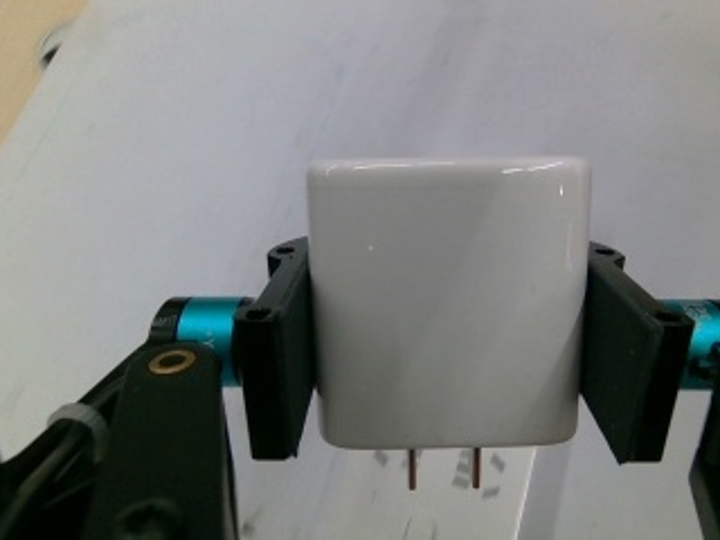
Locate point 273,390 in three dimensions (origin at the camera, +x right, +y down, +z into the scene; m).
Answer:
(-0.013, 0.018, 0.075)

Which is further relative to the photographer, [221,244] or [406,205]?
[221,244]

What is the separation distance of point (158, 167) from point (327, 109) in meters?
0.115

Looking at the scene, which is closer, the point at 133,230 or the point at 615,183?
the point at 615,183

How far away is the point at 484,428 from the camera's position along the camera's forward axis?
0.288 ft

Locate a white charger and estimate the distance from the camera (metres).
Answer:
(448, 300), 0.081 metres

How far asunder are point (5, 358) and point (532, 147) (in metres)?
0.339

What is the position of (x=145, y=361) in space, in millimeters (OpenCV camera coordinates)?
(-30, 13, 71)

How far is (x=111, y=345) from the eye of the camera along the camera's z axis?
29.2cm

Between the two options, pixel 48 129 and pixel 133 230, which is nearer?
pixel 133 230

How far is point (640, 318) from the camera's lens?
0.067 metres

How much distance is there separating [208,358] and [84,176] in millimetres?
309

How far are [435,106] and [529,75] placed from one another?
2.68 inches

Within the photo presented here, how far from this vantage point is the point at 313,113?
32.6cm

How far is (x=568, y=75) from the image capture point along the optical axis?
1.037 feet

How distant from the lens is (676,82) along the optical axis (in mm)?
307

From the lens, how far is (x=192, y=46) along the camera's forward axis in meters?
0.351

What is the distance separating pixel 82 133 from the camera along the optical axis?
337 millimetres
